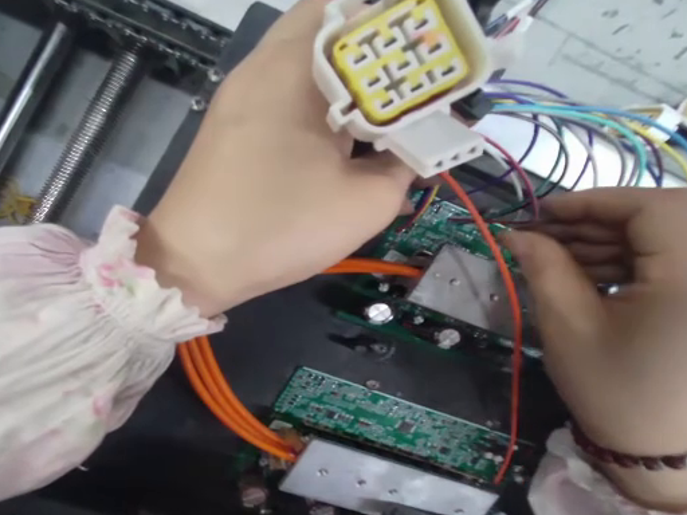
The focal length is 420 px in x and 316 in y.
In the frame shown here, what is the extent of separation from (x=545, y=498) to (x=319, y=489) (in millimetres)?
127

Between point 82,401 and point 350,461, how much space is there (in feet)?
0.489

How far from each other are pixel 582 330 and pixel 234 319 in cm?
14.7

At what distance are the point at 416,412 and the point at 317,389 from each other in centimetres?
6.2

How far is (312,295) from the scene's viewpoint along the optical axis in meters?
0.218

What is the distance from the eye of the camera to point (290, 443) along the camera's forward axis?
19.7cm

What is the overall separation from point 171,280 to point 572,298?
0.149 meters

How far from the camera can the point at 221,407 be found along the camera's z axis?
183 millimetres

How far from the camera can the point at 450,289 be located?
0.207 meters

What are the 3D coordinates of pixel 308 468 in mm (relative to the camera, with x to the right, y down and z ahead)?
(-16, 135, 185)

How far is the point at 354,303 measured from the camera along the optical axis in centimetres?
22.5

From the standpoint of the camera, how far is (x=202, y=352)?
18.4 cm

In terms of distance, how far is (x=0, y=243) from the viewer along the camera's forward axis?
0.102 metres

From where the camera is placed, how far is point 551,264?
18.7 cm

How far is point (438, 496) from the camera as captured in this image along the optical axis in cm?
20.4

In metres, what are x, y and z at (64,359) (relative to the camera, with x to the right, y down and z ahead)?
(-0.070, 0.033, 0.091)

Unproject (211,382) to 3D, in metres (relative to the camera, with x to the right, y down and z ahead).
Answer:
(-0.062, 0.079, 0.184)

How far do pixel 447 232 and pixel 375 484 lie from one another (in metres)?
0.175
